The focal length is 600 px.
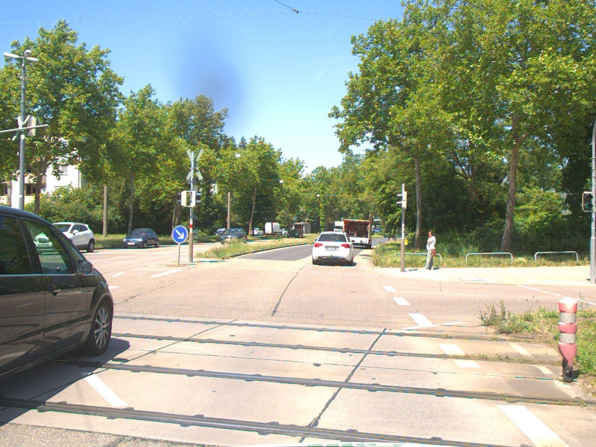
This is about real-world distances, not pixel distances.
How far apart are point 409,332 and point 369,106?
91.5 ft

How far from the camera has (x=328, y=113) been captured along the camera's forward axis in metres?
35.8

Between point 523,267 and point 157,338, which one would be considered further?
point 523,267

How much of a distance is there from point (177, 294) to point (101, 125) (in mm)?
33057

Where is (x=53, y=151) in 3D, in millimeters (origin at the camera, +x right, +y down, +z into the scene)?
(-17084, -4789, 42725)

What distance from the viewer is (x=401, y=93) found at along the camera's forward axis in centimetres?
3478

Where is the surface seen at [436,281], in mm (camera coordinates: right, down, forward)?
(4501, 1789, 19391)

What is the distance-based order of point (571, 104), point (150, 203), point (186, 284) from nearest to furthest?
point (186, 284) < point (571, 104) < point (150, 203)

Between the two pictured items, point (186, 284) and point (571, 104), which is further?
point (571, 104)

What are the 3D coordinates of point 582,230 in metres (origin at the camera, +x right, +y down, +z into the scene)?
(16.39, 0.40, 34.04)

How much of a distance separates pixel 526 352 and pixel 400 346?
5.31 ft

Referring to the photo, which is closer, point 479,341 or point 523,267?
point 479,341

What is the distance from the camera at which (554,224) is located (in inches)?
1278

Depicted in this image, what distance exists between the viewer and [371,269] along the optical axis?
77.4 feet

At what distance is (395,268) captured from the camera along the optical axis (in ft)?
79.0

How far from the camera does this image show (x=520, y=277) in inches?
807

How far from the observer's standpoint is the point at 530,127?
2719 cm

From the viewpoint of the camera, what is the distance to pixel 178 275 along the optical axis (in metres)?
18.3

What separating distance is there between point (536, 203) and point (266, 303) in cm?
3094

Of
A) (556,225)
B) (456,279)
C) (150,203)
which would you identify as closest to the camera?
(456,279)

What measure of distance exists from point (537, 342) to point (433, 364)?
7.84 feet

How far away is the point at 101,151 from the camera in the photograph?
42202 mm

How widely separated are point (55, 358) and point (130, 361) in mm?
911
